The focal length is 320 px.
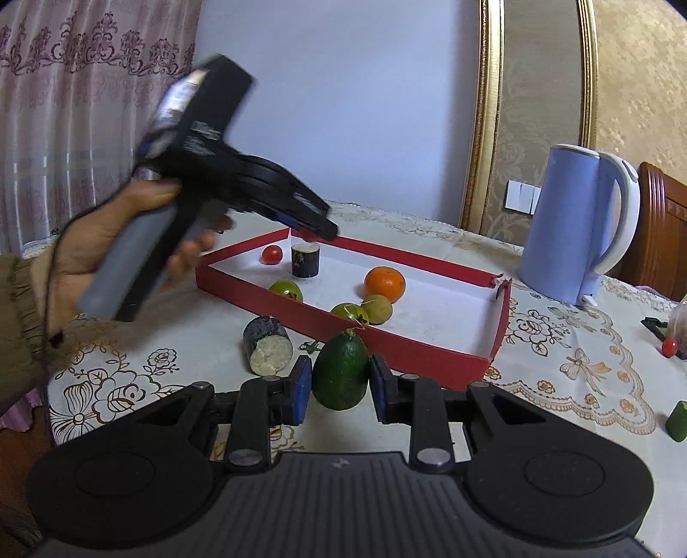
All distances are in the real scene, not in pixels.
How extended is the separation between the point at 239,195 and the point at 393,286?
18.9 centimetres

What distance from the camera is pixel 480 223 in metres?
0.929

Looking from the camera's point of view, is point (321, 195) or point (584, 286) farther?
point (321, 195)

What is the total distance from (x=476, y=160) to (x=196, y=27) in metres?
1.398

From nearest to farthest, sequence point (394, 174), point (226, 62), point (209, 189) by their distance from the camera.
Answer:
point (226, 62), point (209, 189), point (394, 174)

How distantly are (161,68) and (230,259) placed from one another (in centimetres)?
128.4

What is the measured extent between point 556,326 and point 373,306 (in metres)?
0.230

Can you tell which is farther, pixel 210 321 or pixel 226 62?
pixel 210 321

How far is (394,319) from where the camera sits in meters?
0.319

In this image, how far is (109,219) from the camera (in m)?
0.153

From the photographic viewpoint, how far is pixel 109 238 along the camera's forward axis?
0.512 ft

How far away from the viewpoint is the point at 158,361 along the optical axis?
22.6 centimetres

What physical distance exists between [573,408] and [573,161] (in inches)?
13.51

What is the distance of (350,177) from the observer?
3.663 ft

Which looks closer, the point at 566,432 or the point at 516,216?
the point at 566,432

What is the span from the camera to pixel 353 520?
4.1 centimetres

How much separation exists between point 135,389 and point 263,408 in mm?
180

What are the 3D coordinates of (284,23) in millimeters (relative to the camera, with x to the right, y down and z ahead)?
(-221, -1054, 954)

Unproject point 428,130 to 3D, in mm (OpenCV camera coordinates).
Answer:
(300, -527, 967)

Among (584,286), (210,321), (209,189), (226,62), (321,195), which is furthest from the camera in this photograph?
(321,195)

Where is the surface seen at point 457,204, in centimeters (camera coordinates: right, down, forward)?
(40.4, -28.1, 102.4)

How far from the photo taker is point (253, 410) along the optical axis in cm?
7.6

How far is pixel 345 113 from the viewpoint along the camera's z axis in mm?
1034
